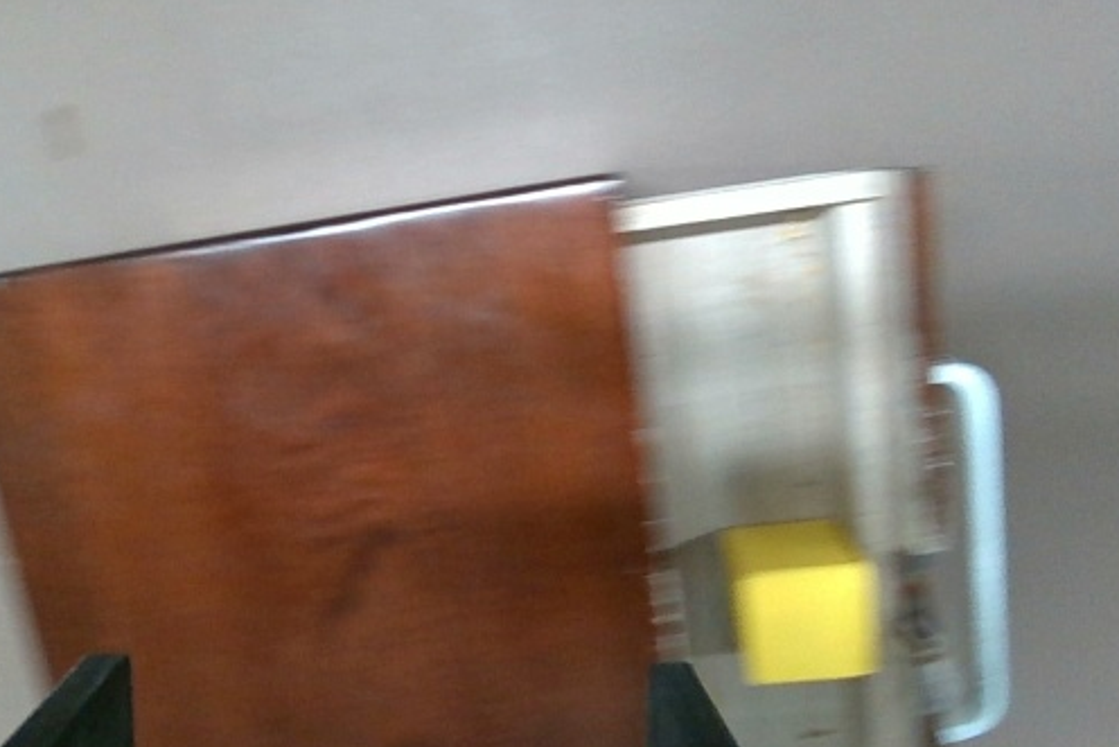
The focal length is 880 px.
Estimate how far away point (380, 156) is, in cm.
50.3
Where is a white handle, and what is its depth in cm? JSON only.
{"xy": [973, 389], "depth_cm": 36.6}
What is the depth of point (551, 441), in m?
0.305
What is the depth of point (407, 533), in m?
0.320
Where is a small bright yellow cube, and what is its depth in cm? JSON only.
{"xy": [804, 581], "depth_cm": 34.4}
